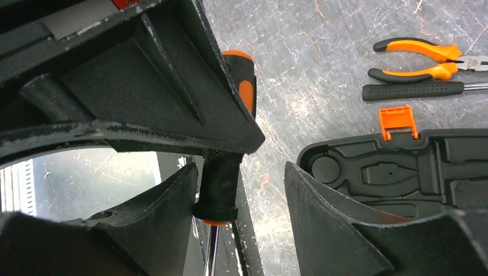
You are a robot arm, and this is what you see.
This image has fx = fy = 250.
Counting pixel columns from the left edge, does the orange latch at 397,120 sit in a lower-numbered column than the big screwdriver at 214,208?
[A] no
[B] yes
A
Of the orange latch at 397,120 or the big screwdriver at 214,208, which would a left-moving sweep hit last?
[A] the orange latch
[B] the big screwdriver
B
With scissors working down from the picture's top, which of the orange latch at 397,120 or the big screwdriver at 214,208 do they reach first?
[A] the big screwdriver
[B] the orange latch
B
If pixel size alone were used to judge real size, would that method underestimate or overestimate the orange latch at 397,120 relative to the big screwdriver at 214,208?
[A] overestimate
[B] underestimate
B
